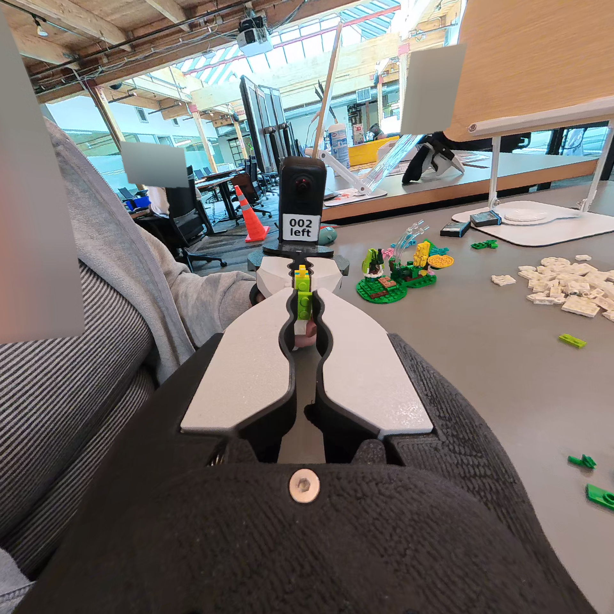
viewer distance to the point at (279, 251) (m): 0.242
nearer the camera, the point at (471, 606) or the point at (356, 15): point at (471, 606)
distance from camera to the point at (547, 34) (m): 0.372
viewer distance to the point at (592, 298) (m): 0.268
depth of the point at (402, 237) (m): 0.349
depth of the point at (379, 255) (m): 0.345
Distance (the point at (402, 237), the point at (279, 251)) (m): 0.193
